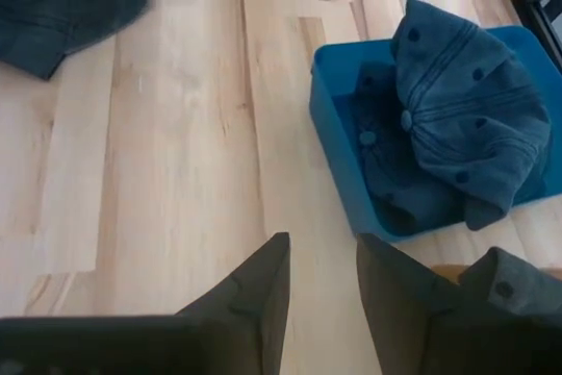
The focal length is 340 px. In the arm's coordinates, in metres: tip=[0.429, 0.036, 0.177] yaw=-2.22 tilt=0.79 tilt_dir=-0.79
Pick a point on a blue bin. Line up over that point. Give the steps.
Blue bin: pixel (329, 115)
Going straight down, the gripper lands at: (277, 303)
Error right in the picture ≈ 0.037 m
Error up in the picture ≈ 0.153 m
Picture right, in the arm's axes = (cos(yaw), sin(yaw)) = (cos(-2.22), sin(-2.22)) = (-0.605, -0.797)
Picture up, in the arm's axes = (-sin(yaw), cos(yaw)) = (0.797, -0.605)
Move = error right · picture right + error up · picture up = 0.037 · (-0.605, -0.797) + 0.153 · (0.797, -0.605) = (0.100, -0.122) m
New position = tip + move = (0.429, 0.036) + (0.100, -0.122) = (0.529, -0.086) m
Length of the move = √(0.100² + (-0.122)²) = 0.158 m
Lined up before the move (within 0.02 m)? 0.158 ≥ 0.02, so no
